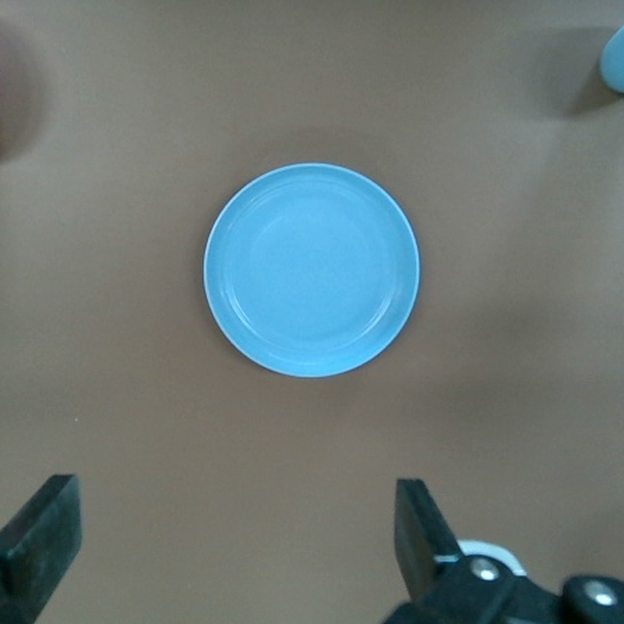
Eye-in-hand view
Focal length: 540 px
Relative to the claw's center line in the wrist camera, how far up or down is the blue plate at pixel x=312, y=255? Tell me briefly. Should be 5.7 cm up.
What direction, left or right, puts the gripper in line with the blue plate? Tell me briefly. Confirmed: right.
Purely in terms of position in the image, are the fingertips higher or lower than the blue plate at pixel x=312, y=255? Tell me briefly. The fingertips are lower in the image.
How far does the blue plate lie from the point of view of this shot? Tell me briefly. Roughly 51.0 cm from the viewpoint.
